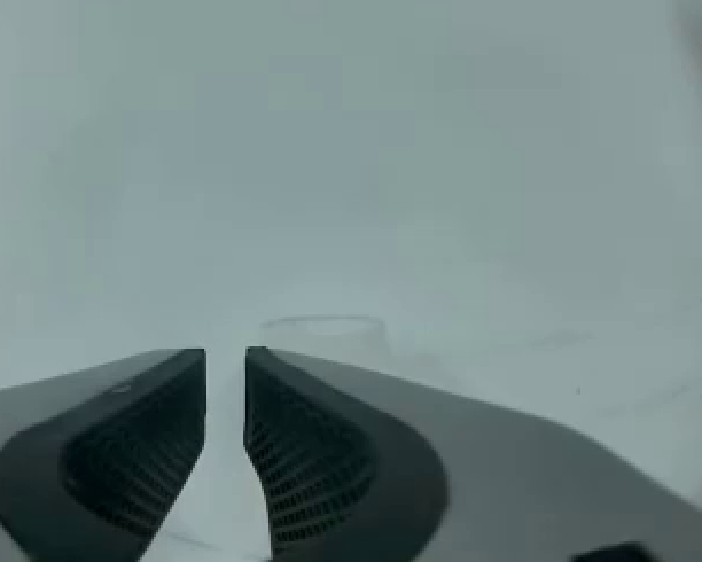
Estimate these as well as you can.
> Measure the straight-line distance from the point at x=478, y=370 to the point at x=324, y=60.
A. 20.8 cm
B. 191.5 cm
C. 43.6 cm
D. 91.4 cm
C
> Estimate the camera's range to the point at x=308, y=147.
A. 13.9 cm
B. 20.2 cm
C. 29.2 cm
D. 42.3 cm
D
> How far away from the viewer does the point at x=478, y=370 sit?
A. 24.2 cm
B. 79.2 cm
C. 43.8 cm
C
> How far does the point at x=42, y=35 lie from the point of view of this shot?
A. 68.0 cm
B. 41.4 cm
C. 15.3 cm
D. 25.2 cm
B
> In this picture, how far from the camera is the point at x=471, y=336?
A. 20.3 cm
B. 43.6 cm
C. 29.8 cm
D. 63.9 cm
B
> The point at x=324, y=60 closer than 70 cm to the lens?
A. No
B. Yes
B
